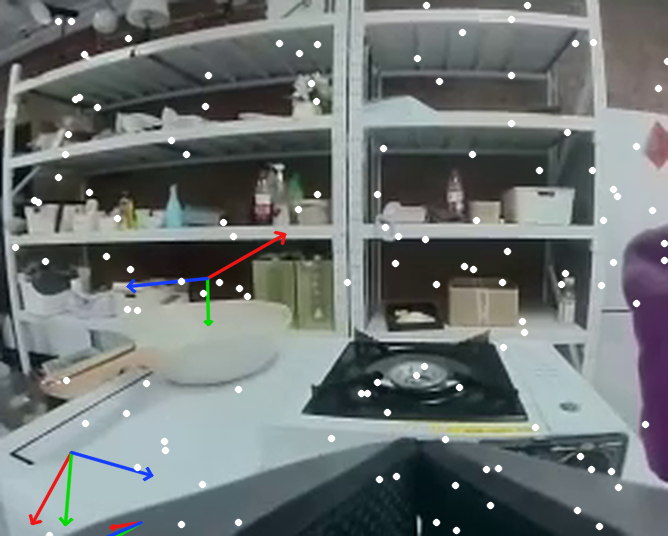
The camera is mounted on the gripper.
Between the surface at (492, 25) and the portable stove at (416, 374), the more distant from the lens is the surface at (492, 25).
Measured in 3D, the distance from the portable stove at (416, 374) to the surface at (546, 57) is 6.0 feet.
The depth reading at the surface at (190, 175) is 7.4 feet.
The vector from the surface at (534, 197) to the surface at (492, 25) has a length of 2.3 feet.
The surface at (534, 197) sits 4.2 feet from the camera.
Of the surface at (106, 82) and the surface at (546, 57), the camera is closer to the surface at (546, 57).
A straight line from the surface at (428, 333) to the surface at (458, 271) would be 2.3 feet long.
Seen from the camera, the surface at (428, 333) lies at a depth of 4.6 feet.
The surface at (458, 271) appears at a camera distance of 6.4 feet.
